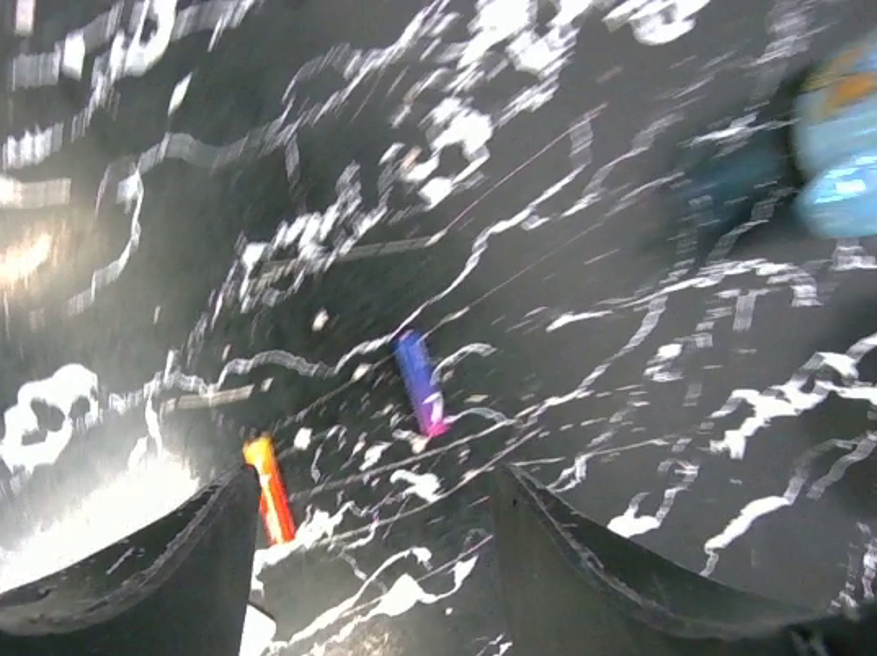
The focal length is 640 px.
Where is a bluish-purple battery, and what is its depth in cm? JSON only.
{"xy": [420, 384], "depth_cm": 26.2}
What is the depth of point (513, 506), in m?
0.120
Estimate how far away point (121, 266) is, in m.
0.245
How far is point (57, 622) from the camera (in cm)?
6.2
